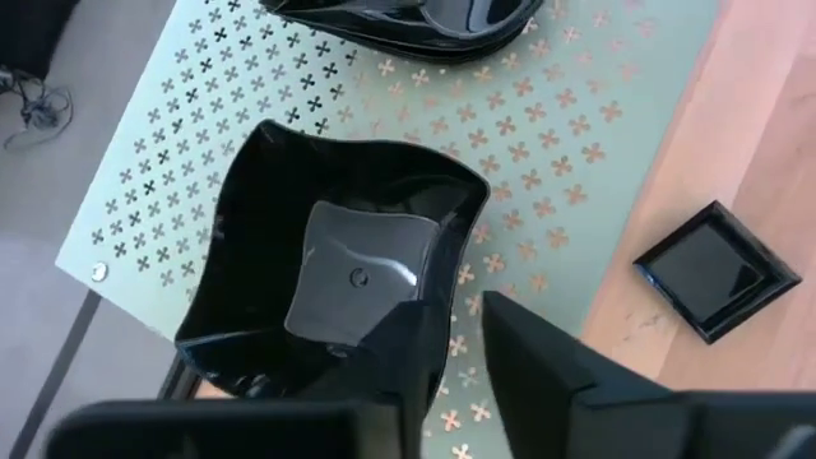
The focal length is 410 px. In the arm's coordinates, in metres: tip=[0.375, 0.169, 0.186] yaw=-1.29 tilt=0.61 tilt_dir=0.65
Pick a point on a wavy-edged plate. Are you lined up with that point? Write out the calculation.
Wavy-edged plate: at (333, 276)
Going straight down, the gripper lands at: (466, 309)
Gap right in the image: about -0.050 m
Gap up in the image: about 0.013 m
Image right, in the arm's axes = (cos(yaw), sin(yaw)) = (cos(-1.29), sin(-1.29)) = (0.277, -0.961)
Image up, in the arm's axes = (-sin(yaw), cos(yaw)) = (0.961, 0.277)
Move = gap right * image right + gap up * image up = -0.050 * (0.277, -0.961) + 0.013 * (0.961, 0.277) = (-0.001, 0.052) m
Target = tip + move = (0.375, 0.169) + (-0.001, 0.052) = (0.374, 0.221) m
Distance to move = sqrt((-0.001)^2 + 0.052^2) = 0.052 m
Lined up (within 0.02 m)? 0.052 >= 0.02, so no
